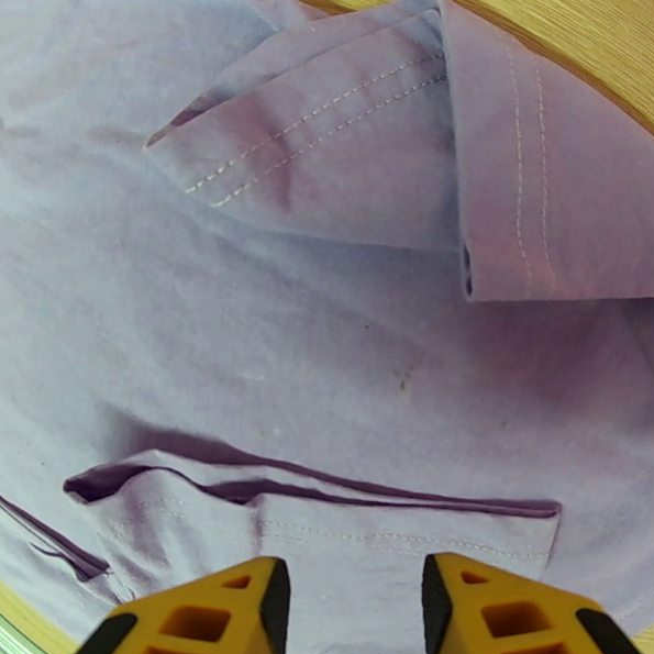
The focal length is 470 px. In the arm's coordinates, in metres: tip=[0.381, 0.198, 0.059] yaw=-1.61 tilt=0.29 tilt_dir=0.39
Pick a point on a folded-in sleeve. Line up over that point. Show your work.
Folded-in sleeve: at (334, 528)
Going straight down, the gripper lands at: (377, 472)
Offset right in the image: about -0.013 m
Offset up in the image: about -0.023 m
Image right, in the arm's axes = (cos(yaw), sin(yaw)) = (cos(-1.61), sin(-1.61)) = (-0.039, -0.999)
Image up, in the arm's axes = (-sin(yaw), cos(yaw)) = (0.999, -0.039)
Move = offset right * image right + offset up * image up = -0.013 * (-0.039, -0.999) + (-0.023) * (0.999, -0.039) = (-0.022, 0.014) m
New position = tip + move = (0.381, 0.198) + (-0.022, 0.014) = (0.359, 0.212) m
Distance to move = sqrt((-0.022)^2 + 0.014^2) = 0.026 m
Lined up already (within 0.02 m)? 0.026 >= 0.02, so no
